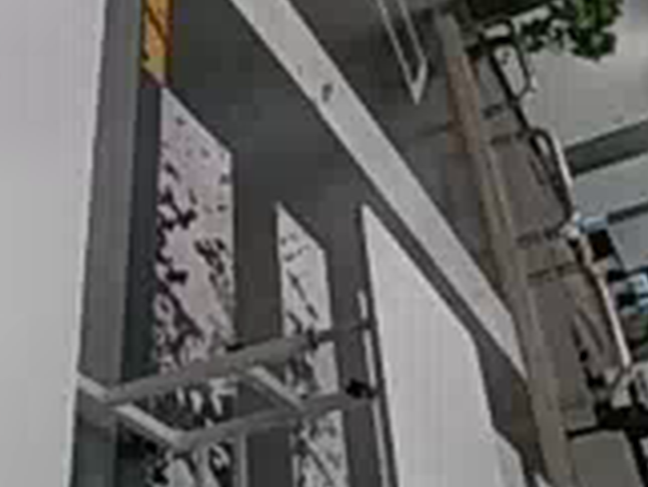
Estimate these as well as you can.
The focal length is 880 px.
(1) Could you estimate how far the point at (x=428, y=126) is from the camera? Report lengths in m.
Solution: Roughly 6.32m.
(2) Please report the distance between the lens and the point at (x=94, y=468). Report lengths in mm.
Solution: 1795mm or so.
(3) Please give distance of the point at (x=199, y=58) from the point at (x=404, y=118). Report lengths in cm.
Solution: I get 286cm.
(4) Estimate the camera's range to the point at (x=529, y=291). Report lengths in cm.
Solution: Roughly 699cm.
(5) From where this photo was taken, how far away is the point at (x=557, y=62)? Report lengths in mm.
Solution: The point at (x=557, y=62) sits about 9563mm away.
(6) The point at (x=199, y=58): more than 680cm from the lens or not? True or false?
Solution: False.
